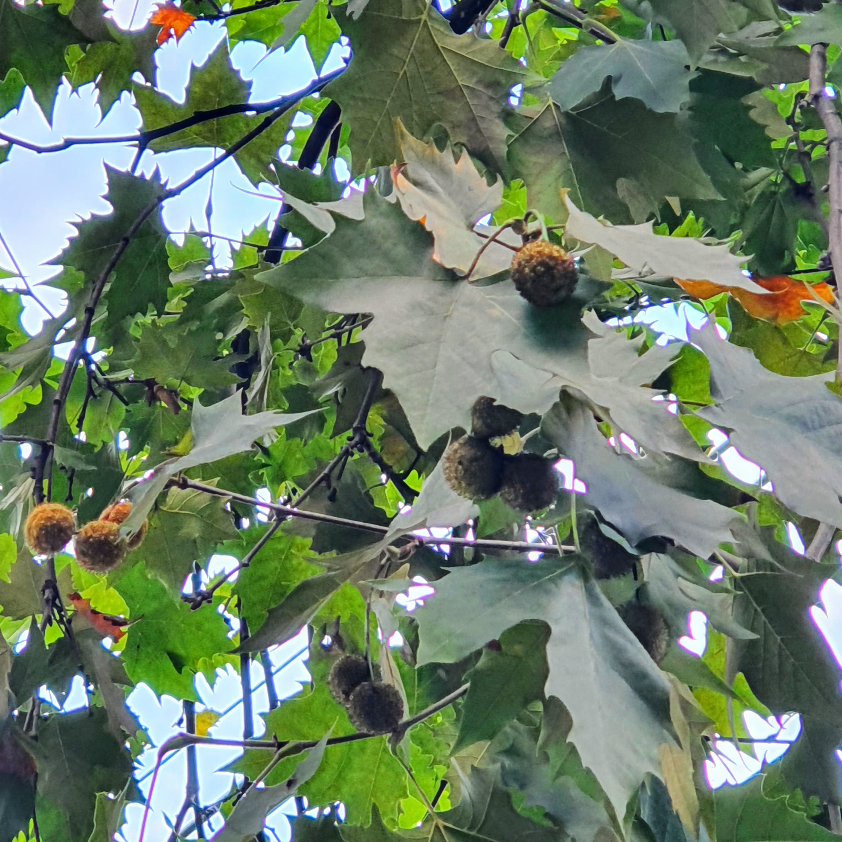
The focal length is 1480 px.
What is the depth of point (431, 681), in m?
0.886
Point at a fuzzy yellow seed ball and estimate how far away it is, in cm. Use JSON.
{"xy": [99, 546], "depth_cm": 79.5}
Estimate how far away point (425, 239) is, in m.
0.639
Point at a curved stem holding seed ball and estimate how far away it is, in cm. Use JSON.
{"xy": [486, 247], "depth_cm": 64.7}
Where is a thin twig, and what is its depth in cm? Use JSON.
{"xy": [122, 249], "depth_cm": 96.3}
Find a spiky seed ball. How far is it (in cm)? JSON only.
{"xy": [544, 274], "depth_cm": 60.4}
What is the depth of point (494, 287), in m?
0.625
